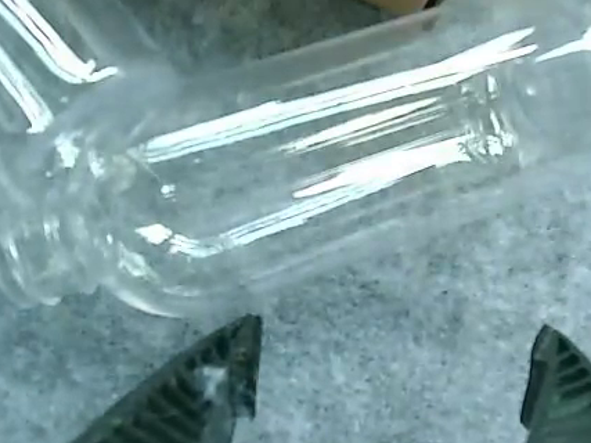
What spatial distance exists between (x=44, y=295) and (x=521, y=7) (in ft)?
0.411

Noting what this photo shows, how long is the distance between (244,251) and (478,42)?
0.073 metres

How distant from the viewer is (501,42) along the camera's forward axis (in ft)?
0.476

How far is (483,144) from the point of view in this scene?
14.2 centimetres

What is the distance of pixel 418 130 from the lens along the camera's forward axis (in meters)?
0.141

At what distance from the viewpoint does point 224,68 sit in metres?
0.140

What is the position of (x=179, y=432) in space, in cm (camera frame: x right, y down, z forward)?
(-1.7, 3.2, 9.5)

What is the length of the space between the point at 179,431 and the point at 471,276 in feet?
0.243

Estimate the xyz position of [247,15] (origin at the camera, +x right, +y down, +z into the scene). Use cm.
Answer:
(-1.1, -4.7, 14.2)

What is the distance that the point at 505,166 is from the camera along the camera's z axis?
0.142 metres

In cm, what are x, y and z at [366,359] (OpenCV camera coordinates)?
(1.5, 3.0, 13.5)

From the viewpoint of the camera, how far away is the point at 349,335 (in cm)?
13.5

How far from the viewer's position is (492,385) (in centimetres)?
13.6

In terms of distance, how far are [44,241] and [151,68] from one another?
0.143 ft

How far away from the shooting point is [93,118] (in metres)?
0.133

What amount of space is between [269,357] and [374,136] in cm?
5.4

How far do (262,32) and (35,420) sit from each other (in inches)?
3.75

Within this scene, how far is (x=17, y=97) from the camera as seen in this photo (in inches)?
5.33
